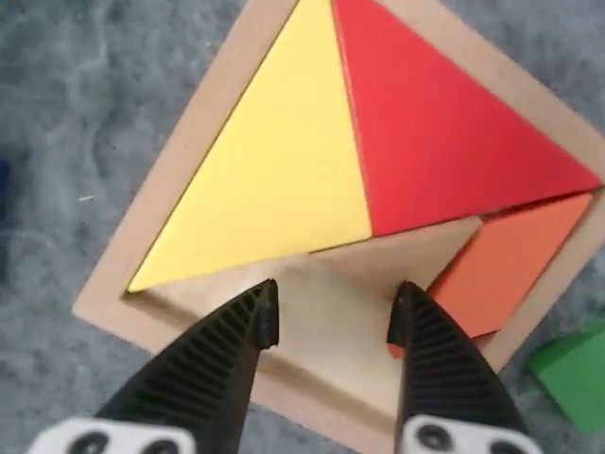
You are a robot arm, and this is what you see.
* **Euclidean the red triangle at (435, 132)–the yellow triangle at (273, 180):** 5 cm.
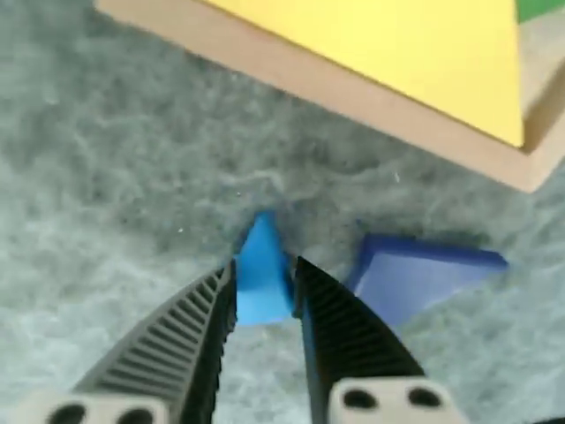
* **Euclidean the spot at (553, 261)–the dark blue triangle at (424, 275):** 5 cm.
